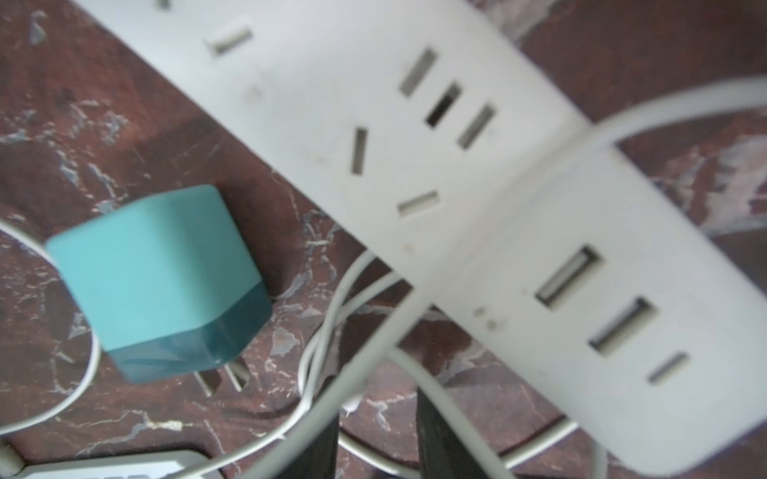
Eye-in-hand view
If the teal cube charger were slid straight toward the white plastic power strip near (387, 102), would it move right or left across the image?

right

Turn the picture a full 360 degrees. Is the white plastic power strip now to the right or left of the teal cube charger?

right

If the photo is rotated 90 degrees clockwise, which ends up farther left: the teal cube charger or the white plastic power strip?

the teal cube charger

